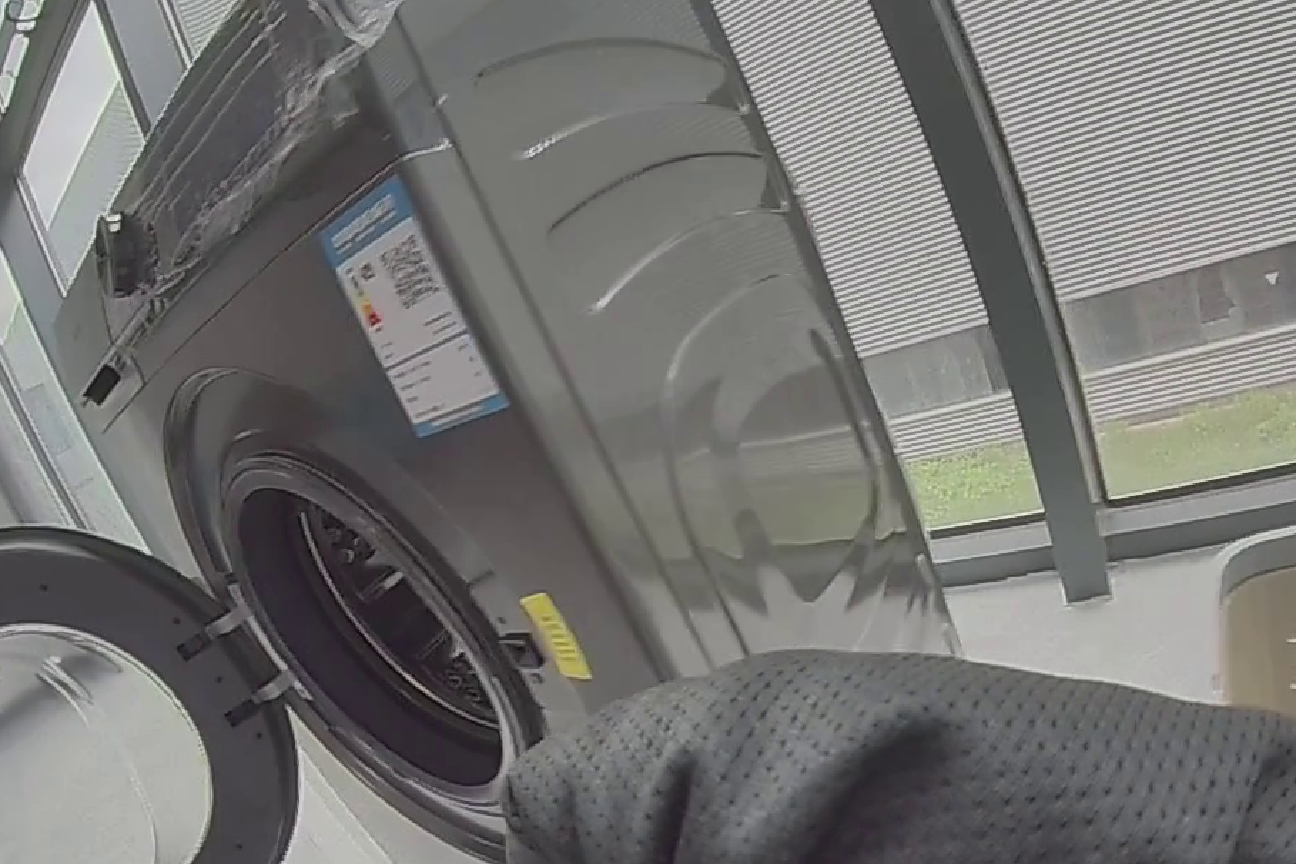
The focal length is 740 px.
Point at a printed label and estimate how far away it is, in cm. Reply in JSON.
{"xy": [398, 294], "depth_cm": 31.2}
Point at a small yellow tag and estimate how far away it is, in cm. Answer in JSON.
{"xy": [541, 606], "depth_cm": 36.0}
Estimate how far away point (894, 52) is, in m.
0.734
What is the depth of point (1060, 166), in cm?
84.9
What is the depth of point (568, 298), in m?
0.342
